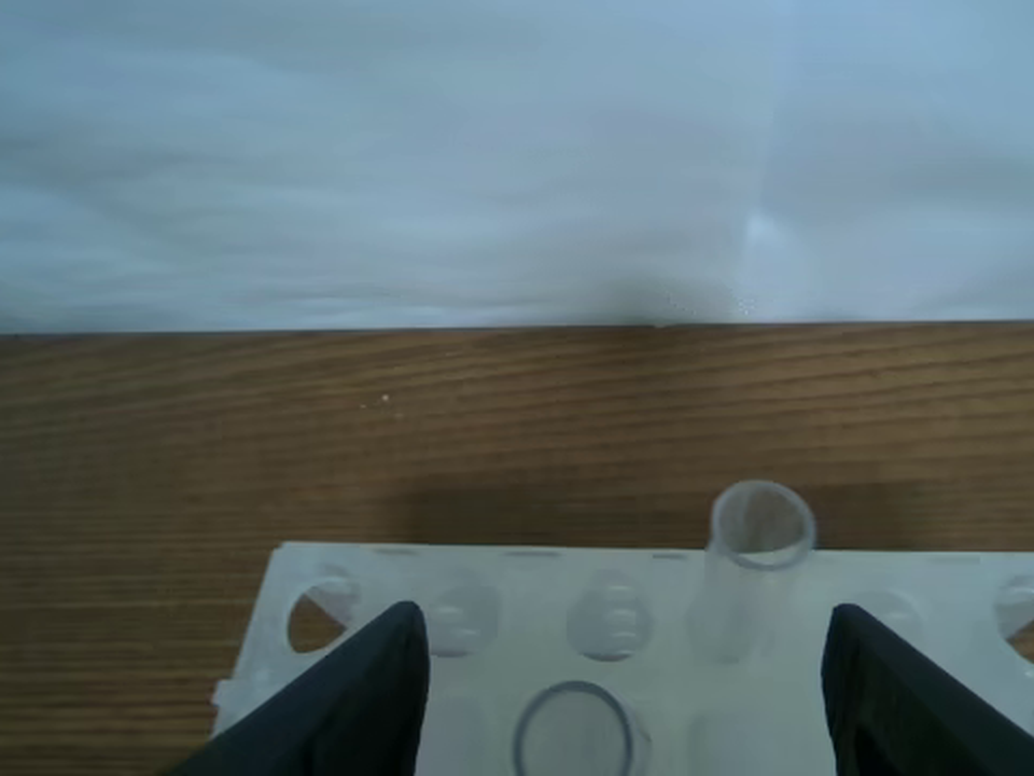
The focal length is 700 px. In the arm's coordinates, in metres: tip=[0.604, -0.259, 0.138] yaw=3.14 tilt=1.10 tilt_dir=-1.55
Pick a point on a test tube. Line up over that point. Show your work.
Test tube: at (729, 613)
Spot straight below the gripper: (631, 723)
Gap right in the image ≈ 0.020 m
Gap up in the image ≈ 0.022 m
Image right, in the arm's axes = (cos(yaw), sin(yaw)) = (cos(3.14), sin(3.14)) = (-1.000, 0.002)
Image up, in the arm's axes = (-sin(yaw), cos(yaw)) = (-0.002, -1.000)
Move = gap right × image right + gap up × image up = 0.020 × (-1.000, 0.002) + 0.022 × (-0.002, -1.000) = (-0.020, -0.022) m
Target = tip + move = (0.604, -0.259) + (-0.020, -0.022) = (0.584, -0.281) m
Distance to move = √((-0.020)² + (-0.022)²) = 0.030 m
Lined up before the move (within 0.02 m)? 0.030 ≥ 0.02, so no
